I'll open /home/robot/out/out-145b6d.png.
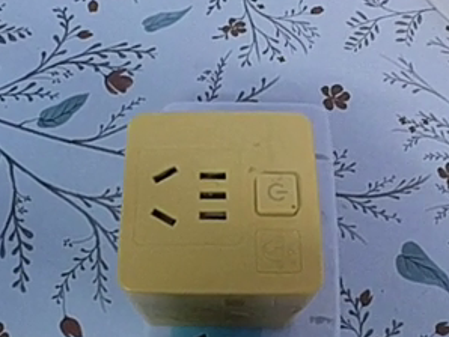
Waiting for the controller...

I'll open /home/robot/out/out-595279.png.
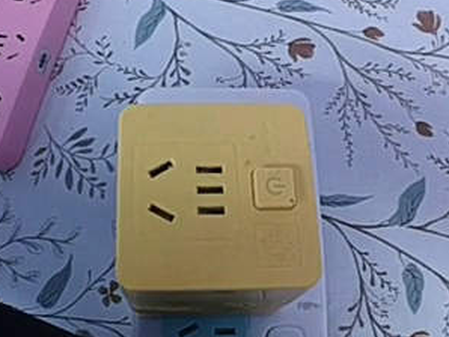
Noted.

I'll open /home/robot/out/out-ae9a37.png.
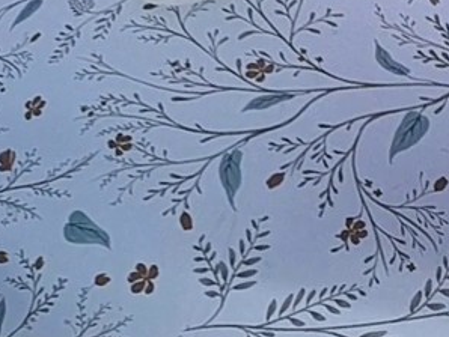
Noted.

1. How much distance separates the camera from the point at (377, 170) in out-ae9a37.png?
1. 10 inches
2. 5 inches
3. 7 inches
1
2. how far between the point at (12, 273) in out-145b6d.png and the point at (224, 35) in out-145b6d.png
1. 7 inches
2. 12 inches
1
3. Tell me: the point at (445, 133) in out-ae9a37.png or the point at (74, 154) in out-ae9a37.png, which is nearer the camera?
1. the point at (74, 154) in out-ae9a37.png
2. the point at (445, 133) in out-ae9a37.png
2
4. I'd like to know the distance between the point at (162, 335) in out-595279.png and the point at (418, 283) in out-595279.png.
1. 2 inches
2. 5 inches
2
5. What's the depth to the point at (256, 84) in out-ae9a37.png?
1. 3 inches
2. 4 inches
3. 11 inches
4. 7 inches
3
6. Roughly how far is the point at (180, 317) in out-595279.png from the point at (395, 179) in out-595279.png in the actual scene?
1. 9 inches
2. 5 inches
2
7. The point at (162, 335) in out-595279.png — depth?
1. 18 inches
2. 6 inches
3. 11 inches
2
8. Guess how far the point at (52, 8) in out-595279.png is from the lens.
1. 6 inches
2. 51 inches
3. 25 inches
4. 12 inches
4
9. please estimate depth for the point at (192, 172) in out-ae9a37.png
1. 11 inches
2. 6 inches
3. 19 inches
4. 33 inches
1
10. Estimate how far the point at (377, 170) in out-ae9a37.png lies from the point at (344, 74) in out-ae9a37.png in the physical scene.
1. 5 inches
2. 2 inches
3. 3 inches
2
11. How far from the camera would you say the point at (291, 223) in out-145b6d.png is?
6 inches.
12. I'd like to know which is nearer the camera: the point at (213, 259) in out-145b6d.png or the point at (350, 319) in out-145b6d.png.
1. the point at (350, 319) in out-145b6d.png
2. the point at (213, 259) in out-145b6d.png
2
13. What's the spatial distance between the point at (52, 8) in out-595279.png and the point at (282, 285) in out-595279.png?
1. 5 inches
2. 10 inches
2
